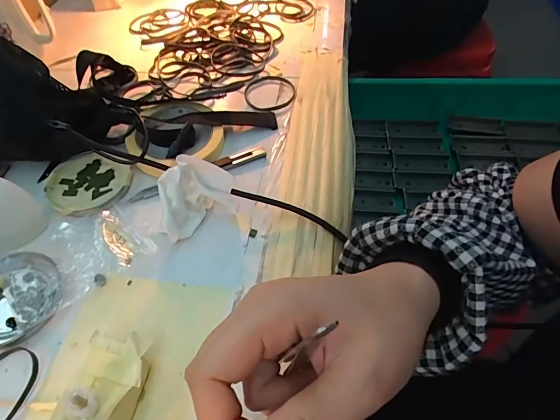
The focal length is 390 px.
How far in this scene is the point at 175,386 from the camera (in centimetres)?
25.8

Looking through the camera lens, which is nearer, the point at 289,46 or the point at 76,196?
the point at 76,196

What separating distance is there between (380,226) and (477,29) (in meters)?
1.035

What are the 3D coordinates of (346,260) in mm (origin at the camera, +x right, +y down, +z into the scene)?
(43, 33, 255)

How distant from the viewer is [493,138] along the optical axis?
28.60 inches

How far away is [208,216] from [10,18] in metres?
0.386

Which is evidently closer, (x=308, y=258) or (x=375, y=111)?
(x=308, y=258)

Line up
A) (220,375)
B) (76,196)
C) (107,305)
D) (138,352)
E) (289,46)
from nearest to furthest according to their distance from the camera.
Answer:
(220,375)
(138,352)
(107,305)
(76,196)
(289,46)

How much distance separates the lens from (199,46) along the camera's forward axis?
1.662ft

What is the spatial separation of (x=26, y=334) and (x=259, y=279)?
178 millimetres

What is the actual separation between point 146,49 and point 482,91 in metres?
0.588

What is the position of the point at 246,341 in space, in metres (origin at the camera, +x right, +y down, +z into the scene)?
(-0.014, 0.054, 0.158)

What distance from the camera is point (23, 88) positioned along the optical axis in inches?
13.85

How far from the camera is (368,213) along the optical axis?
24.79 inches

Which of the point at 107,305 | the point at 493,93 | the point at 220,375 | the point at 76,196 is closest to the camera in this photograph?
the point at 220,375

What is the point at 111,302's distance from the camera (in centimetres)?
29.6

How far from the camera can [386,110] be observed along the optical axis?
2.453ft

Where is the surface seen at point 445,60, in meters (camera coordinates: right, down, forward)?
(0.443, -0.402, 1.067)

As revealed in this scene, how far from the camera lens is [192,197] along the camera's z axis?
337 mm

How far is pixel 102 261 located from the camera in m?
0.309

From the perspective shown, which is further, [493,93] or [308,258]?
[493,93]

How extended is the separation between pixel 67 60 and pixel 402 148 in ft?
1.846

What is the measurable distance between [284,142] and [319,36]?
0.708 feet
